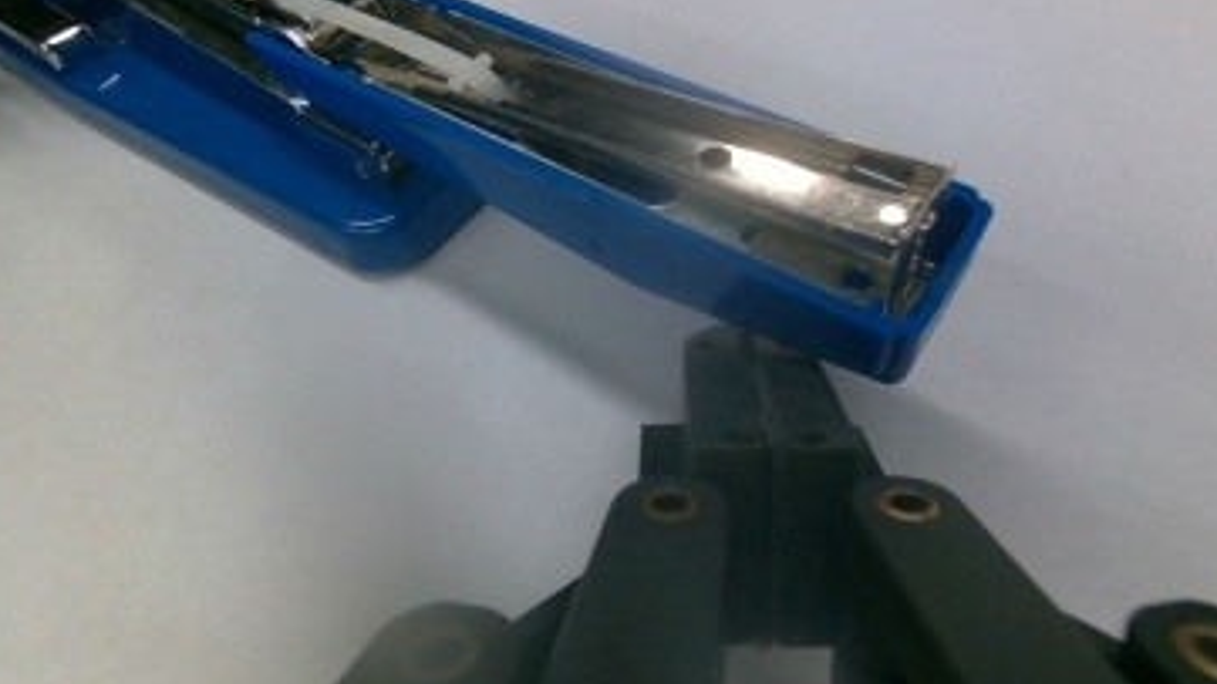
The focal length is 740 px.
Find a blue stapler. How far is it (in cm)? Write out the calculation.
Location: (352, 99)
Endpoints: (411, 264), (499, 13)
Span in pixels = √((499 - 411)² + (264 - 13)²) = 266 px
Physical span ≈ 4.4 cm
Distance from the camera = focal length · physical span / span in pixels = 740 · 4.4 / 266 = 12.2 cm
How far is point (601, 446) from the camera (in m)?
0.112
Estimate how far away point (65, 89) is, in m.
0.144
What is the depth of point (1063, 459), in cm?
11.0
